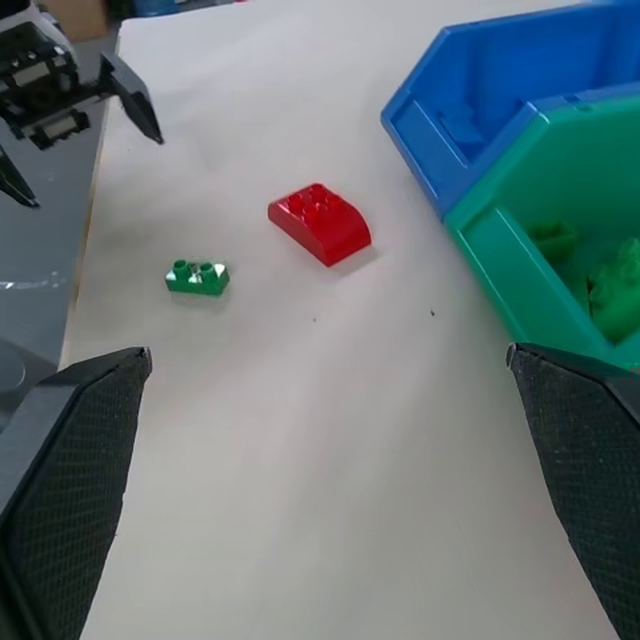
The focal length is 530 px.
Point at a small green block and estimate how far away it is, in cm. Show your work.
Pixel: (206, 279)
Opposite edges: (167, 273), (228, 281)
Size in the image = √((228 - 167)² + (281 - 273)²) = 62 px
Physical size ≈ 3.5 cm
Distance = focal length × physical size / size in the image = 530 × 3.5 / 62 = 29.9 cm
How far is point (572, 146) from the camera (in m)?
0.23
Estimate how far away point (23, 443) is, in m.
0.06
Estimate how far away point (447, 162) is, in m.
0.28
